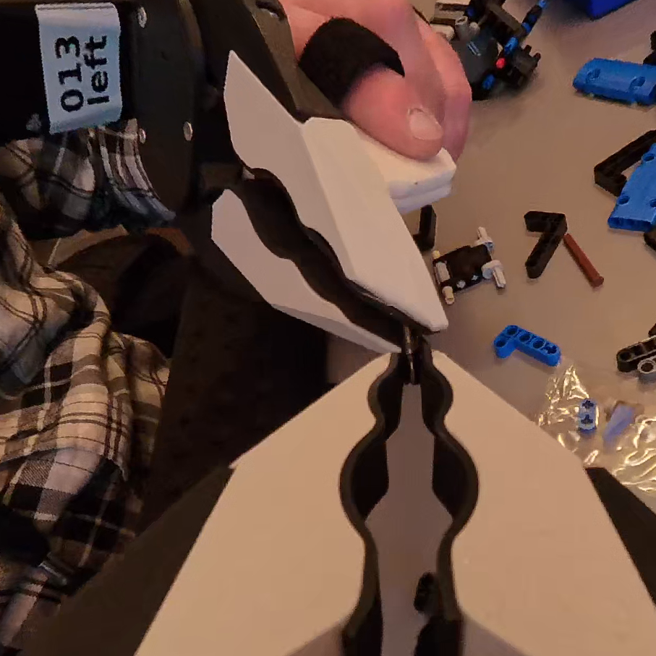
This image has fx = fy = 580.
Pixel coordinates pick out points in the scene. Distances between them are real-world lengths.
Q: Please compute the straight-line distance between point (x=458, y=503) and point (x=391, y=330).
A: Approximately 0.070 m
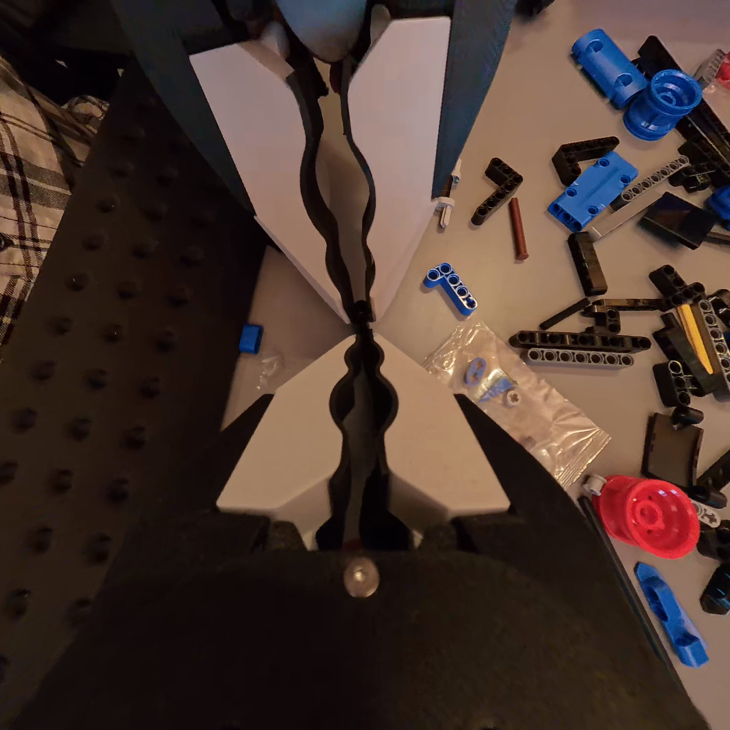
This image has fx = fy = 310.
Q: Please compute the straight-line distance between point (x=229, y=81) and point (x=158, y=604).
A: Approximately 0.115 m
